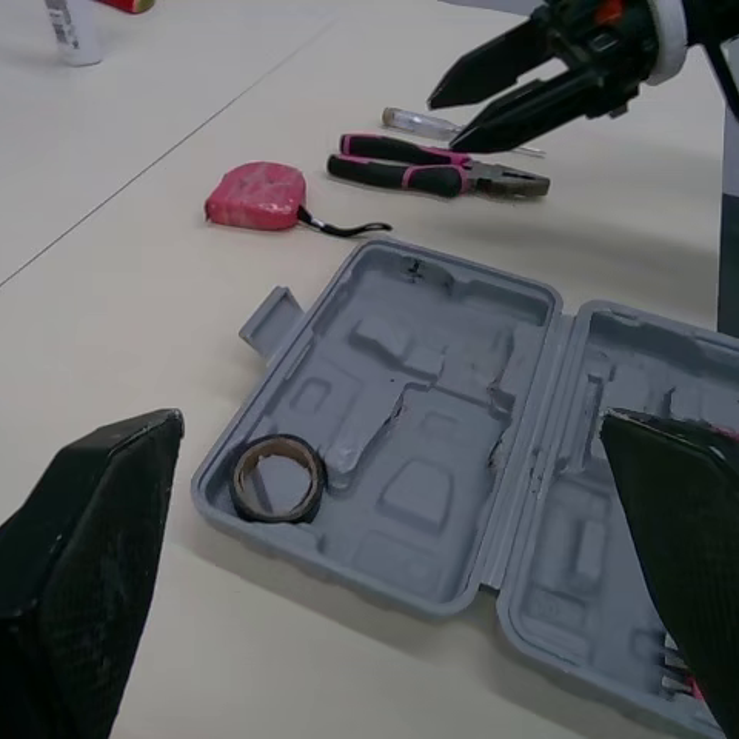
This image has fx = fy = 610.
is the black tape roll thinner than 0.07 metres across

yes

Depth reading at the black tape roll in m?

0.265 metres

